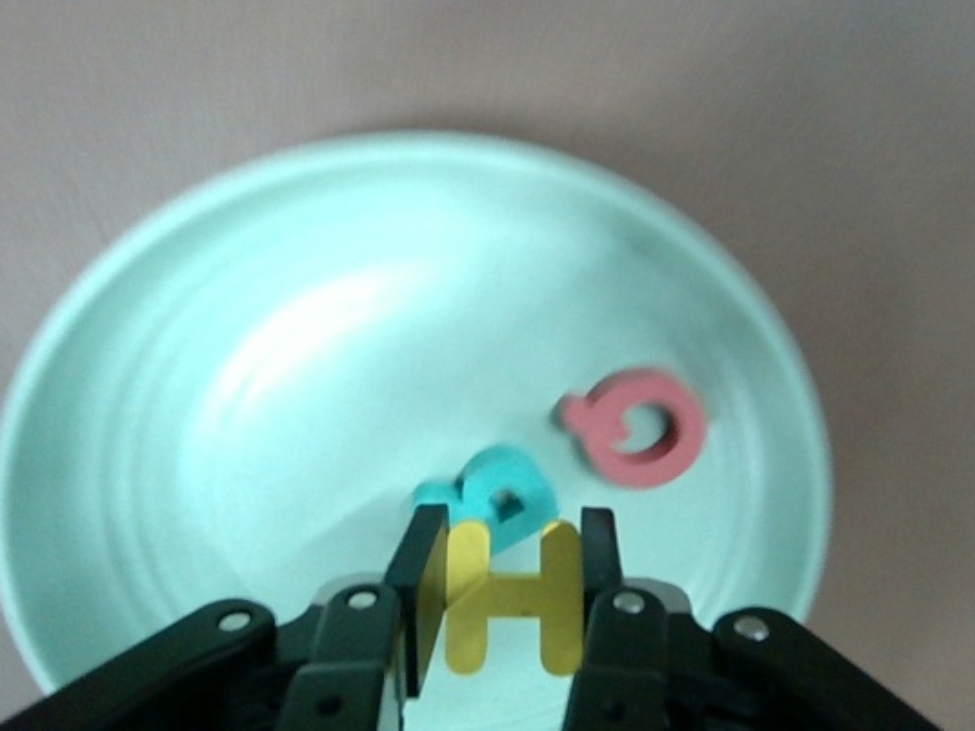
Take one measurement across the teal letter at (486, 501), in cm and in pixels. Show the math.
Actual size ≈ 2.5 cm
Endpoints: (466, 465), (511, 546)
Size in pixels = √((511 - 466)² + (546 - 465)²) = 93 px
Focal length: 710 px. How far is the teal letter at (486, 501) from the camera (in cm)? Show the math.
Depth = focal length · actual size / size in pixels = 710 · 2.5 / 93 = 19.1 cm
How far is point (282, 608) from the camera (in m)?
0.200
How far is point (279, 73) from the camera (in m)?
0.166
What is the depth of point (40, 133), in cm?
16.5
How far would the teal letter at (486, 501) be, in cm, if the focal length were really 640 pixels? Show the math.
Depth = focal length · actual size / size in pixels = 640 · 2.5 / 93 = 17.2 cm
